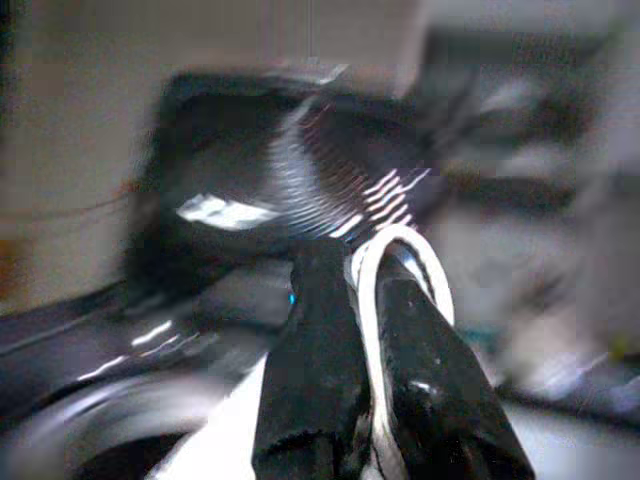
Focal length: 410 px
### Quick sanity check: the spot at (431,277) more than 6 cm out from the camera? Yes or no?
Yes

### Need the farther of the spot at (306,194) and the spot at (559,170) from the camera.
The spot at (559,170)

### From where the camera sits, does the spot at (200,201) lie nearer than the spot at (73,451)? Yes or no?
No

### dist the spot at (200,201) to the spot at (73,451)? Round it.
~34 cm

